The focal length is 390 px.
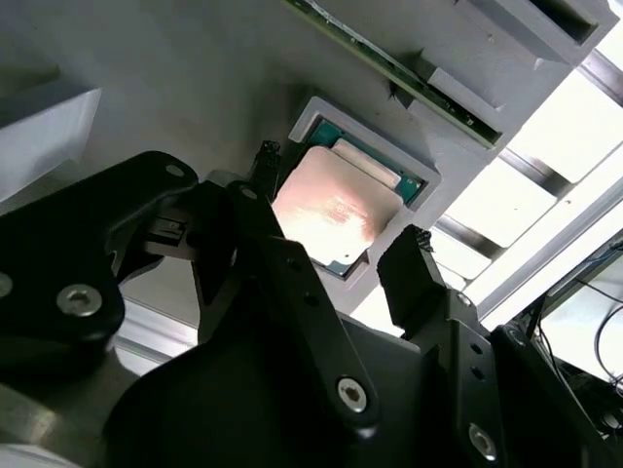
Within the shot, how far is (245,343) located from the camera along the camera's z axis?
0.236 ft

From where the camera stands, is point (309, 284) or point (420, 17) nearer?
point (309, 284)

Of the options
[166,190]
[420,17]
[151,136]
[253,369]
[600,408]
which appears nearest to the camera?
[253,369]

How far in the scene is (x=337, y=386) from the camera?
63 mm

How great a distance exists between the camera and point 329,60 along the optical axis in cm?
13.4

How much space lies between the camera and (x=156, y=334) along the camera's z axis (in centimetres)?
22.0

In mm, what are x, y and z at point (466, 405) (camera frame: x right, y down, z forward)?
(29, 32, 72)

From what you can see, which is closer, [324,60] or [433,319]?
[433,319]

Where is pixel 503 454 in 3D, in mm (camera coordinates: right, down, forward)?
(33, 38, 66)

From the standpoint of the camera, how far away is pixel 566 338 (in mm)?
1212

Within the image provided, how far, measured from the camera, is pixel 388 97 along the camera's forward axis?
14.0 centimetres

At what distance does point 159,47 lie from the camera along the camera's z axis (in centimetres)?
13.3

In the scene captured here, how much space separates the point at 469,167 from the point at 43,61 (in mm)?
164

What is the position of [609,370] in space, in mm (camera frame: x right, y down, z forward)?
(1019, 471, 1297)

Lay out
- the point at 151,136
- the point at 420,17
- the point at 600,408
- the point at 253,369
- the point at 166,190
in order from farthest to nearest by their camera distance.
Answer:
the point at 600,408 → the point at 151,136 → the point at 420,17 → the point at 166,190 → the point at 253,369

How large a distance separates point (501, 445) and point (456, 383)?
0.013 meters

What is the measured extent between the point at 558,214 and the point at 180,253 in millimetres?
163

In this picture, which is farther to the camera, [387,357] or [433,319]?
[433,319]

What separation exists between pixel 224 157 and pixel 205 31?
4.5 centimetres

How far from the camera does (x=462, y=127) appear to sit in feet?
0.388

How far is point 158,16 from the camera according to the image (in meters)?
0.128

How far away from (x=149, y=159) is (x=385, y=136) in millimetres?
86

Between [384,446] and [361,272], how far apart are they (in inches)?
4.22
